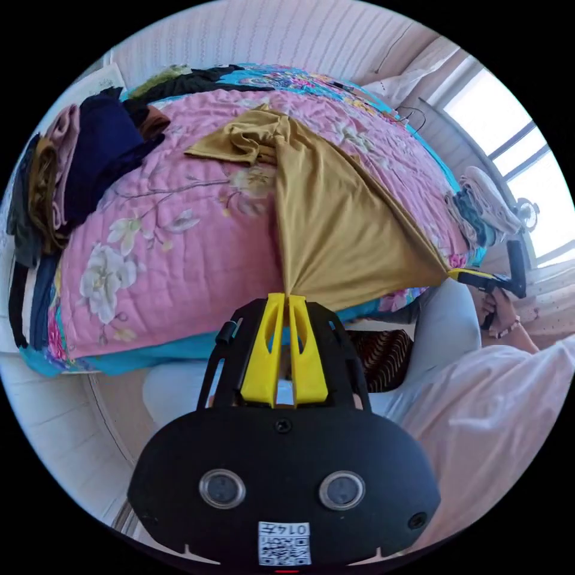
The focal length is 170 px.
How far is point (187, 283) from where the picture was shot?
0.734ft

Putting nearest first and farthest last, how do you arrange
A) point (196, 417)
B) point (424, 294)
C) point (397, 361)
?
1. point (196, 417)
2. point (397, 361)
3. point (424, 294)

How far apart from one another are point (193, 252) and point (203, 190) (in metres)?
0.121

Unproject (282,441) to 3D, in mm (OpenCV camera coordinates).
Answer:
(-2, 47, 41)

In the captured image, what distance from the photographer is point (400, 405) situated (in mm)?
215

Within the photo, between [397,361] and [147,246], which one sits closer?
[147,246]

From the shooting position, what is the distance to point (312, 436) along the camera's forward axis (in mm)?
42

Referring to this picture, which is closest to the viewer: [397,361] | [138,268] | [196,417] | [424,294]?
[196,417]

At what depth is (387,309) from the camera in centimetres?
39.9

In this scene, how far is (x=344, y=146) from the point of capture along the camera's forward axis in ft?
1.237

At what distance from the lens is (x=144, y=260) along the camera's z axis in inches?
8.02

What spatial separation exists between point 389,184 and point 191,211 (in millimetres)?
507

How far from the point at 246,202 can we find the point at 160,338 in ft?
0.882

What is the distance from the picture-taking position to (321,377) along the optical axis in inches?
2.65

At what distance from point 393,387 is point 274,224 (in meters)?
0.434

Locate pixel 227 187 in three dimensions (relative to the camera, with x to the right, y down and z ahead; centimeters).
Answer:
(-11.0, -19.2, 25.9)

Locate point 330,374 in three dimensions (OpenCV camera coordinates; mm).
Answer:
(19, 36, 68)

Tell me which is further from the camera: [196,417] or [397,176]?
[397,176]

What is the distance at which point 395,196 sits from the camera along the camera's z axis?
37.1 cm

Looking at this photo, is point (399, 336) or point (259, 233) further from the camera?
point (399, 336)

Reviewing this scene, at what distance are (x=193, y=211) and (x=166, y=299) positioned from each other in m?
0.150

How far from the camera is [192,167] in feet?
0.799

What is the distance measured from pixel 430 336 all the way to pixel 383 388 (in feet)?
0.607
